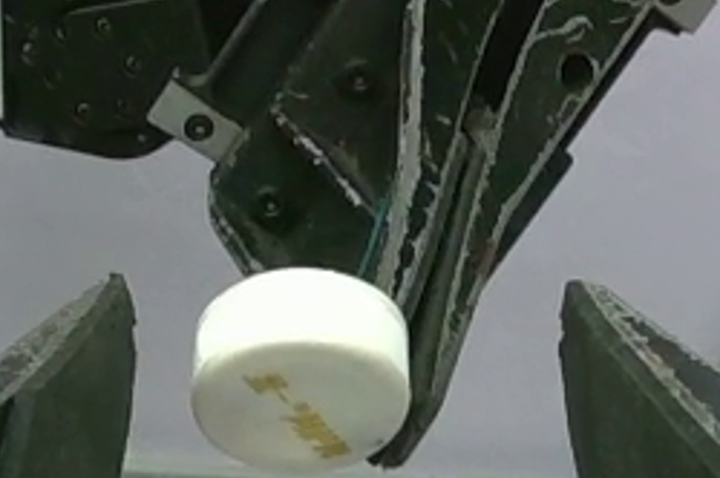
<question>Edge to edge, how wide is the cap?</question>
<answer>1.1 in</answer>
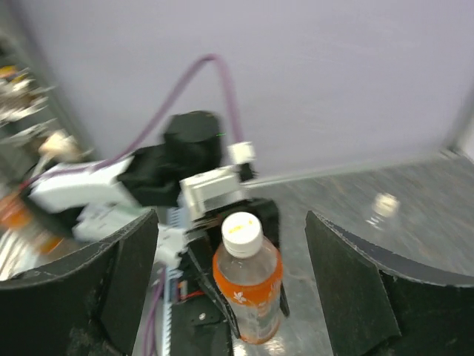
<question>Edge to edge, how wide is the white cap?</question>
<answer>1.2 in</answer>
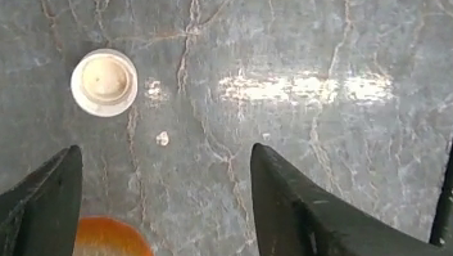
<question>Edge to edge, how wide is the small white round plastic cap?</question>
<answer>1.2 in</answer>
